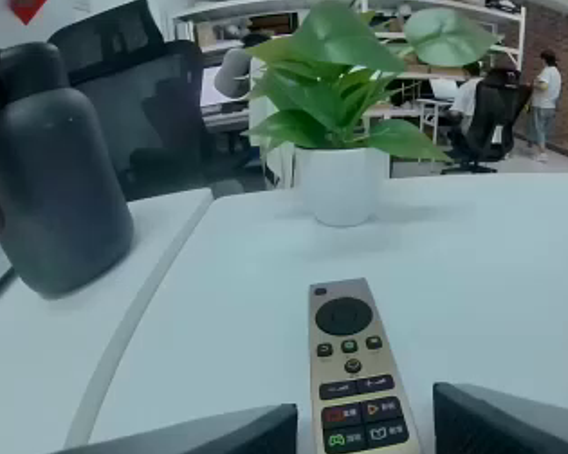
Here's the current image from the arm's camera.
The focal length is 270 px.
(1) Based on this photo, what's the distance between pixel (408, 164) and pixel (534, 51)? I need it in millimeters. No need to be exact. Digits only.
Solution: 3782
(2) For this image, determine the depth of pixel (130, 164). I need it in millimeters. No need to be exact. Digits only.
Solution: 748
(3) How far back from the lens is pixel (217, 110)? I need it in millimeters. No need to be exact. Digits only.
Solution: 2544
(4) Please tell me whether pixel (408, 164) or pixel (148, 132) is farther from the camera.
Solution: pixel (408, 164)
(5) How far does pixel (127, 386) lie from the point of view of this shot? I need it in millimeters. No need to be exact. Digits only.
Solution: 155
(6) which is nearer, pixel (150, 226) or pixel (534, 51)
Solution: pixel (150, 226)
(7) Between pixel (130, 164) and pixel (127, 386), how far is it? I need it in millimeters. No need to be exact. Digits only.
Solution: 726
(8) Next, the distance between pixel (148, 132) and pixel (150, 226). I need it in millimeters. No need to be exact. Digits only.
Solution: 497
